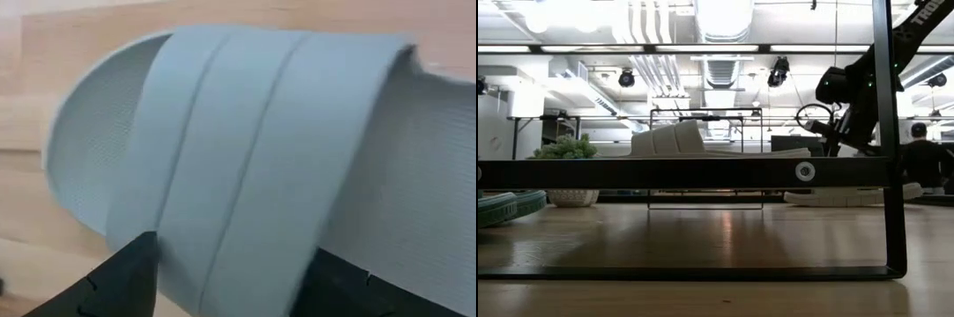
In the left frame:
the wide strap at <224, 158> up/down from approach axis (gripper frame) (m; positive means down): -0.030
